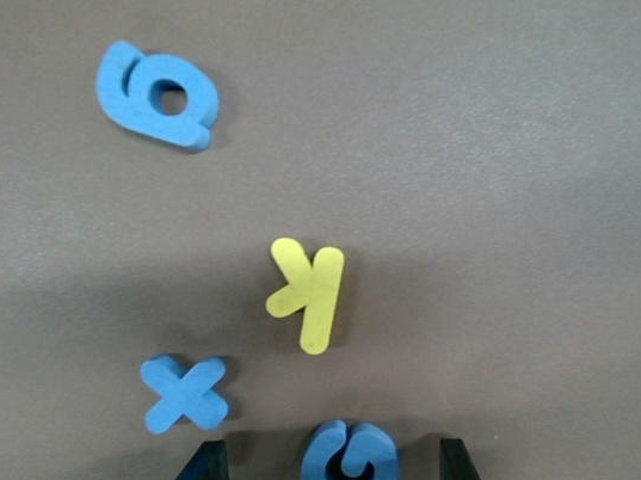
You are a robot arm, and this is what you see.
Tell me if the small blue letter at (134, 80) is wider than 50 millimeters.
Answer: no
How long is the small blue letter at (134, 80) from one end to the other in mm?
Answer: 35 millimeters
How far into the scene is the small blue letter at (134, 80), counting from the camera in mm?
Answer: 131 millimeters
